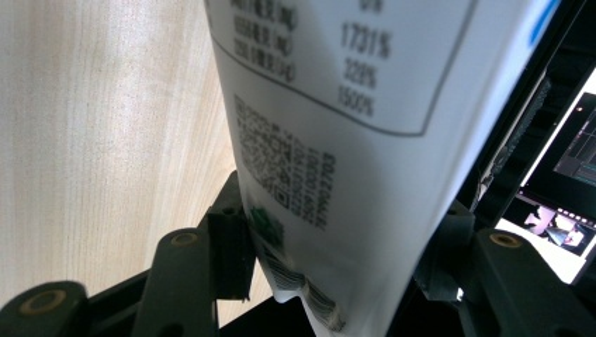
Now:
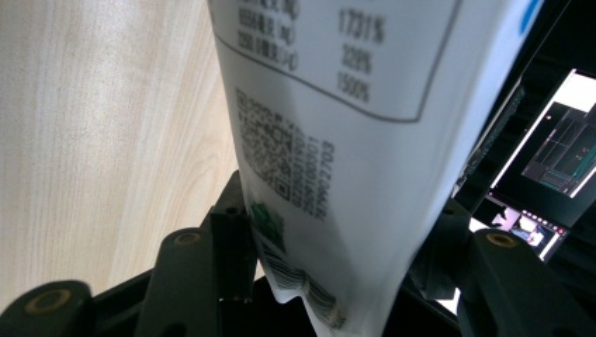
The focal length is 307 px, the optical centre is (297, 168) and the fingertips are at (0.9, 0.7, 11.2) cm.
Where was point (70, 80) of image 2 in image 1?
[98, 95]
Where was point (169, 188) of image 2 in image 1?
[194, 198]
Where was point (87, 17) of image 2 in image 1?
[112, 33]
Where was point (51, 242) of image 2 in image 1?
[84, 254]
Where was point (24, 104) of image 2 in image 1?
[57, 121]
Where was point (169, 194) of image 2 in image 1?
[194, 204]
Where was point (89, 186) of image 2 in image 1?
[118, 198]
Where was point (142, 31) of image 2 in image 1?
[163, 44]
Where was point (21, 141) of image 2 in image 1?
[55, 156]
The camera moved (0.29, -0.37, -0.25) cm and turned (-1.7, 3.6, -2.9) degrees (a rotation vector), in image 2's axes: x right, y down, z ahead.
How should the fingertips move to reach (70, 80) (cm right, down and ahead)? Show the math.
Same point in image 1: (98, 95)
Lens distortion: small
Corrected for the turn = (98, 95) rotated by (1.7, -3.6, 2.9) degrees = (72, 71)
Parallax in y = 71 - 80 = -9 px, too small to triangulate
Depth by eye ~ 15.1 cm
Right of the camera ~ -11.3 cm
Down from the camera ~ -4.4 cm
From the fingertips = (right, down, depth) - fingertips = (-11.3, -4.4, 15.1) - (0.9, 0.7, 11.2) = (-12.2, -5.1, 3.9) cm
Between the fingers? no
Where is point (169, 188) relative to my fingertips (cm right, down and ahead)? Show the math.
Same point in image 1: (194, 198)
Lens distortion: small
Corrected for the turn = (194, 198) rotated by (1.7, -3.6, 2.9) degrees = (171, 184)
Parallax in y = 184 - 188 = -4 px, too small to triangulate
Depth by eye ~ 23.7 cm
Right of the camera = (x - centre x) * depth / focal length = (169 - 297) * 23.7 / 307 = -9.9 cm
Down from the camera = (y - centre y) * depth / focal length = (188 - 168) * 23.7 / 307 = 1.5 cm
From the fingertips = (right, down, depth) - fingertips = (-9.9, 1.5, 23.7) - (0.9, 0.7, 11.2) = (-10.8, 0.8, 12.5) cm
Between the fingers? no
